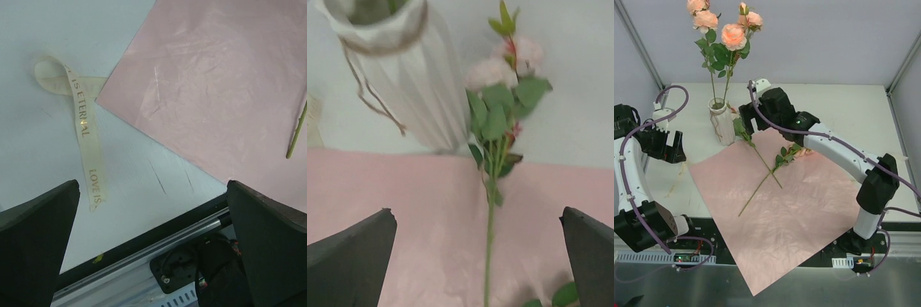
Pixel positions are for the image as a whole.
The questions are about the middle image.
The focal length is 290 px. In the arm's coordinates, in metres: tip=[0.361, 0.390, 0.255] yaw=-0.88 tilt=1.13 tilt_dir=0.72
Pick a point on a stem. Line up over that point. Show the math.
Stem: pixel (488, 250)
Spot straight below the gripper: (493, 236)
Gap right in the picture ≈ -0.007 m
Gap up in the picture ≈ -0.018 m
Picture right, in the arm's axes = (cos(yaw), sin(yaw)) = (cos(-0.88), sin(-0.88)) = (0.637, -0.771)
Picture up, in the arm's axes = (-sin(yaw), cos(yaw)) = (0.771, 0.637)
Move = gap right · picture right + gap up · picture up = -0.007 · (0.637, -0.771) + (-0.018) · (0.771, 0.637) = (-0.018, -0.006) m
Target = tip + move = (0.361, 0.390) + (-0.018, -0.006) = (0.343, 0.384) m
Distance to move = √((-0.018)² + (-0.006)²) = 0.019 m
Lined up before the move (within 0.02 m)? 0.019 < 0.02, so yes
